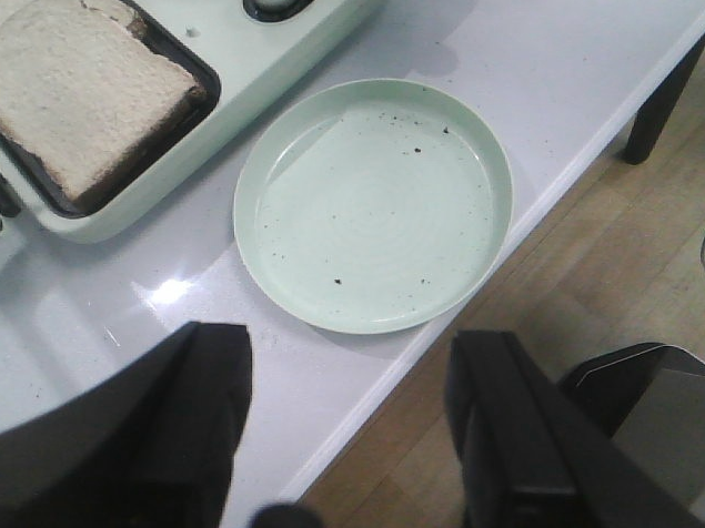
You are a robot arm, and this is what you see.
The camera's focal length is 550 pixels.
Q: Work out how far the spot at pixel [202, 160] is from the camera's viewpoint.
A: 376 millimetres
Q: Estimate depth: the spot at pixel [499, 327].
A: 1051 millimetres
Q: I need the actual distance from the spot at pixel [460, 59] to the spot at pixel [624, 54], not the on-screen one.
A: 113 millimetres
